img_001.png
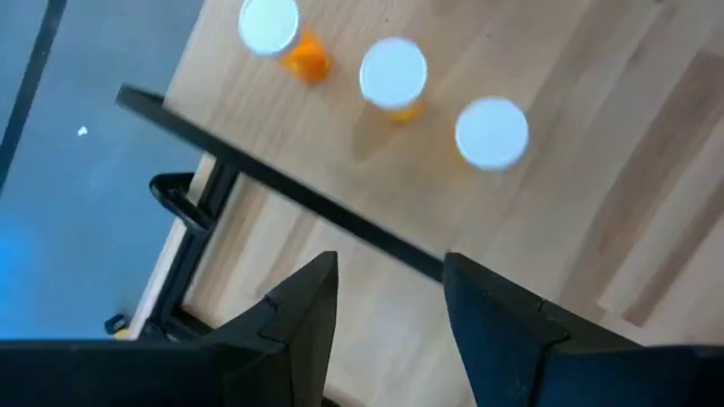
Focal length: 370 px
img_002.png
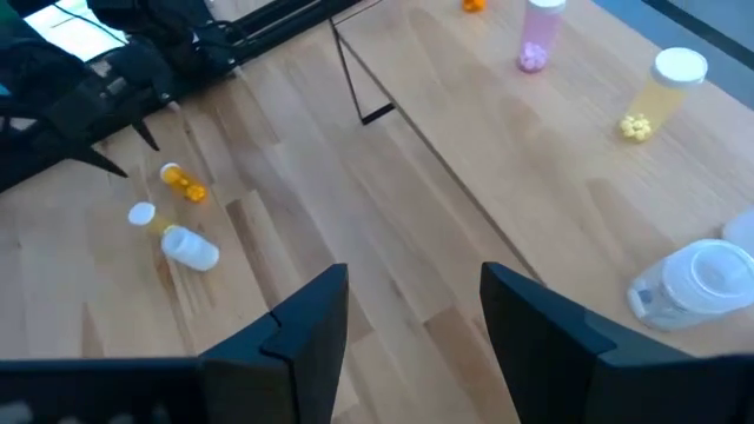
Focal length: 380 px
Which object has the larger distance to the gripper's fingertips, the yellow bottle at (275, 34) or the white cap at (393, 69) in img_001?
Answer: the yellow bottle
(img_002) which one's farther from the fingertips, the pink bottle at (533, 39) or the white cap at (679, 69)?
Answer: the pink bottle
